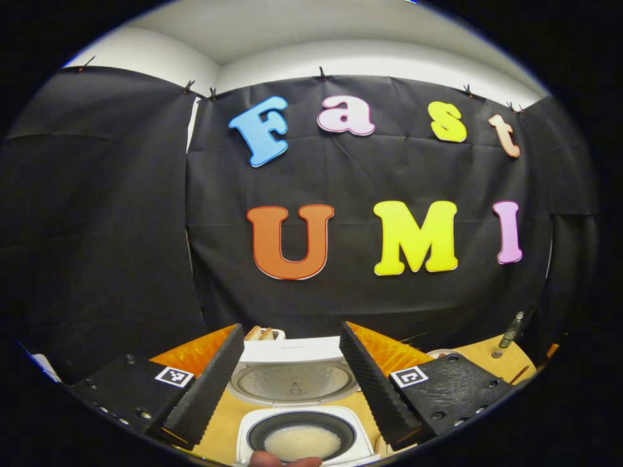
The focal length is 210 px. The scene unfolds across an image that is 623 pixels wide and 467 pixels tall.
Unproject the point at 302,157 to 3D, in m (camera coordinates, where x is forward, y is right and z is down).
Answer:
(0.735, -0.030, -0.328)

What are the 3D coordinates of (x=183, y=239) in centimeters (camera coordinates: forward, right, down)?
(68.5, -49.0, 2.5)

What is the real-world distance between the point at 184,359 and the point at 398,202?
0.750m

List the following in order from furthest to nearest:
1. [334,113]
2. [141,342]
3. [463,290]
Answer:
[334,113], [463,290], [141,342]

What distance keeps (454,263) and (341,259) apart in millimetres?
447

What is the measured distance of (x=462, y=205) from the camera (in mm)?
643

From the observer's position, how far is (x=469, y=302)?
59.7cm

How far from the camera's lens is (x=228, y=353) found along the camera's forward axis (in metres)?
0.100

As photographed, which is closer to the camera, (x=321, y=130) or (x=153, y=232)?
(x=153, y=232)

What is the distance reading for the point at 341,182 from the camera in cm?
71.7

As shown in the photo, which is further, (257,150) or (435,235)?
(257,150)

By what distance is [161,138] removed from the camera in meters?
0.574

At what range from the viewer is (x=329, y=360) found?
0.218 metres

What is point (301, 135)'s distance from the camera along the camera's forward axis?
2.420 ft

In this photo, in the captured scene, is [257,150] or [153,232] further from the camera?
[257,150]

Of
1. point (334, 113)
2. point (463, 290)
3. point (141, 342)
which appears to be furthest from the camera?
point (334, 113)

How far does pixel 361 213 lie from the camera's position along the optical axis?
706 millimetres

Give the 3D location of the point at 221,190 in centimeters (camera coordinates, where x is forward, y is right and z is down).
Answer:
(74.8, -35.3, -19.6)

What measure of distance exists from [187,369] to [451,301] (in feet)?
2.781

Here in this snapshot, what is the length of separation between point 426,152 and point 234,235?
83.5 centimetres

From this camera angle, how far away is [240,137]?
76.9 cm

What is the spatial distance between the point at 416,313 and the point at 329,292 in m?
0.351

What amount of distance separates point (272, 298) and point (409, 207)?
2.060ft
